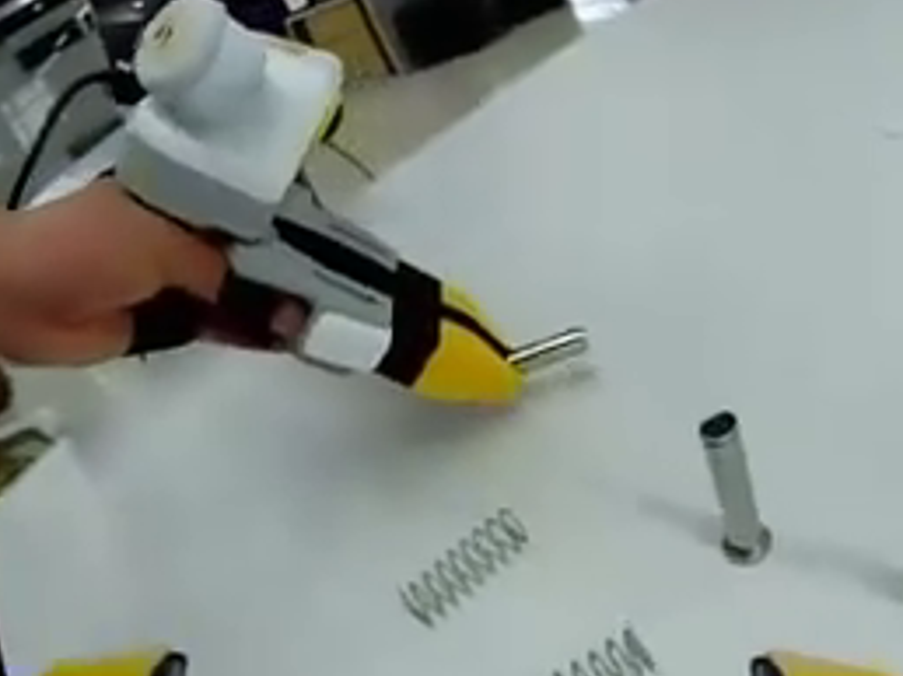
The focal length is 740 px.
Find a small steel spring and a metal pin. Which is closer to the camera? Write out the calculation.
Small steel spring: pixel (488, 548), depth ≈ 27.9 cm
Metal pin: pixel (747, 537), depth ≈ 21.9 cm
Compare the depths: 21.9 < 27.9
Closer to the camera: metal pin
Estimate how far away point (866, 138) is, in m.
0.402
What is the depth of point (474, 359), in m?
0.304
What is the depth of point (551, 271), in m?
0.431
